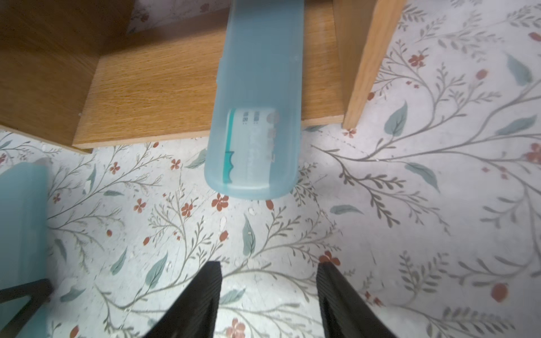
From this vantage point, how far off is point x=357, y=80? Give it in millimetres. About 114 mm.
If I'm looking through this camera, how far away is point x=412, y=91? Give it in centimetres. About 16.7 cm.
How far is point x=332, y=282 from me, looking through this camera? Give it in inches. About 3.3 in.
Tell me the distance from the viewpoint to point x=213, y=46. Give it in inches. About 8.4 in.
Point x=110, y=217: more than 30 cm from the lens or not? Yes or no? No.
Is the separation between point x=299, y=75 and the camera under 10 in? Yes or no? Yes.
